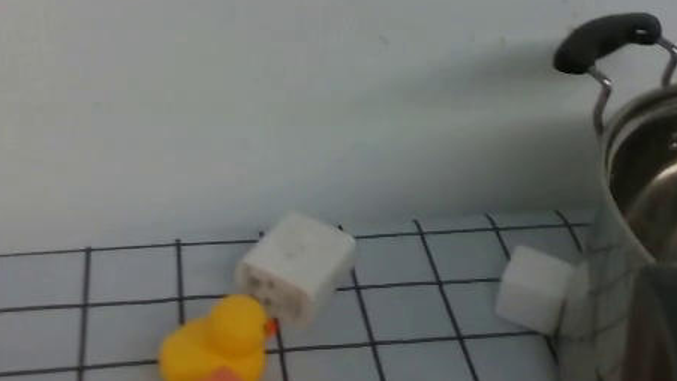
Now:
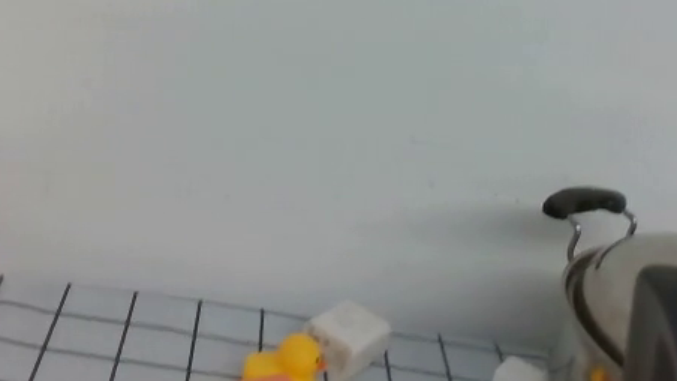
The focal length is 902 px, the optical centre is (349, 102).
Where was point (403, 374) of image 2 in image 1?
[379, 293]
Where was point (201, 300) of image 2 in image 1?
[89, 248]
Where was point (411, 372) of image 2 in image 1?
[388, 289]
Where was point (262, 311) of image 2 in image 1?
[178, 244]
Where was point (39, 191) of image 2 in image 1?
out of view
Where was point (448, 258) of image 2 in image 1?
[416, 131]
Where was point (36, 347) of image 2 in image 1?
out of view
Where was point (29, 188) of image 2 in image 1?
out of view
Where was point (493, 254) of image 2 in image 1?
[474, 114]
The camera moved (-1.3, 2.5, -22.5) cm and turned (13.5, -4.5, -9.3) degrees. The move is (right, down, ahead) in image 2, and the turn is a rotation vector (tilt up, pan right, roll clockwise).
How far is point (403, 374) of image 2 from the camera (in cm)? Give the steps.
In image 1: (379, 293)
Lens distortion: small
Corrected for the turn = (379, 293) rotated by (-13.5, 4.5, 9.3) degrees = (403, 541)
Parallax in y = 541 - 374 = 167 px
Pixels from centre = 541 - 102 = 439 px
Depth = (focal length * move down - pixels from centre * move ahead) / parallax = (902 * 2.5 - 439 * (-22.5)) / 167 = (2255 - (-9877.5)) / 167 = 12132.5 / 167 = 72.6 cm
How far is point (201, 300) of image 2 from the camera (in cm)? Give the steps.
In image 1: (89, 248)
Lens distortion: small
Corrected for the turn = (89, 248) rotated by (-13.5, 4.5, 9.3) degrees = (112, 431)
Parallax in y = 431 - 300 = 131 px
Pixels from centre = 431 - 102 = 329 px
Depth = (focal length * move down - pixels from centre * move ahead) / parallax = (902 * 2.5 - 329 * (-22.5)) / 131 = (2255 - (-7402.5)) / 131 = 9657.5 / 131 = 73.7 cm
